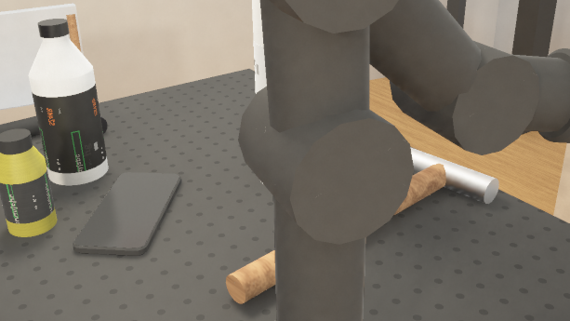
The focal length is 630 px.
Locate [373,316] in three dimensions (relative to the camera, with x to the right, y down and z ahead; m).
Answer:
(0.067, 0.119, 0.489)

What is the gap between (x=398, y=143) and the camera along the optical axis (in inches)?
12.38

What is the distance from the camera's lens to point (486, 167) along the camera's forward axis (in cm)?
273.9

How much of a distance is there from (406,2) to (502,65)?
0.385ft

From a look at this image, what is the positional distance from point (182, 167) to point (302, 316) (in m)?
0.384

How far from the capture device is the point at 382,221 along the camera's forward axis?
1.087ft

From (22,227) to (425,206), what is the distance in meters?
0.391

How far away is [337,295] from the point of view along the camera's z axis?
1.168 ft

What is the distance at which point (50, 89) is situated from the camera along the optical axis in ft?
2.079

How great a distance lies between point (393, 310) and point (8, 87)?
177.5 centimetres

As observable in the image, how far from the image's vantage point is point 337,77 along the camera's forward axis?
29.8cm

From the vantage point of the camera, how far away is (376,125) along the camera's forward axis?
304 mm

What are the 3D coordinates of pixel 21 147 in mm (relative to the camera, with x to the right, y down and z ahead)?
(-241, -12, 564)

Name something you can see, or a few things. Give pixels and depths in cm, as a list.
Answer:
- bottle [23, 185]: 56.9 cm
- phone [128, 215]: 61.0 cm

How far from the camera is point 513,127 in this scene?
0.432 meters
